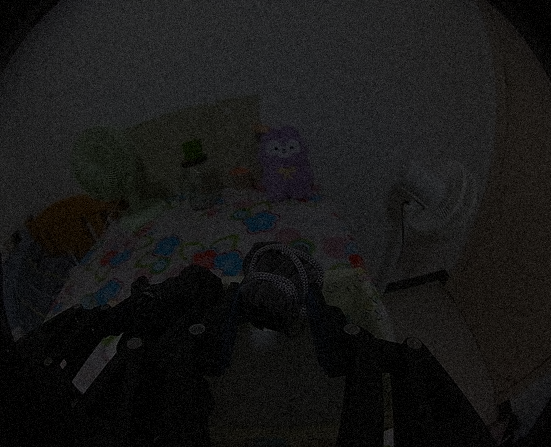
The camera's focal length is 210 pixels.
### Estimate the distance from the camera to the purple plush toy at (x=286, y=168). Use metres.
0.510

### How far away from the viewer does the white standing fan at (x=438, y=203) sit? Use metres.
0.487

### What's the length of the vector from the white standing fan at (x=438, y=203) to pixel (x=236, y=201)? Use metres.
0.595

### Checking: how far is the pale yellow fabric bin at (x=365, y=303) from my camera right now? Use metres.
0.172

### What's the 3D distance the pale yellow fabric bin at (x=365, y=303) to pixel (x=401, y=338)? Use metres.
0.993

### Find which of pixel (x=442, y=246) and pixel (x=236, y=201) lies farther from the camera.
pixel (x=442, y=246)

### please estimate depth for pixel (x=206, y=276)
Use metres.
0.138

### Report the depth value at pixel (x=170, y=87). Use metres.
0.463

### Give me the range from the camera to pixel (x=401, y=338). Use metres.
0.843

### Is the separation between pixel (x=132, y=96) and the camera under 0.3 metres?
no

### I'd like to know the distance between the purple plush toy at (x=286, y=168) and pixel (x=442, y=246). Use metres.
0.988

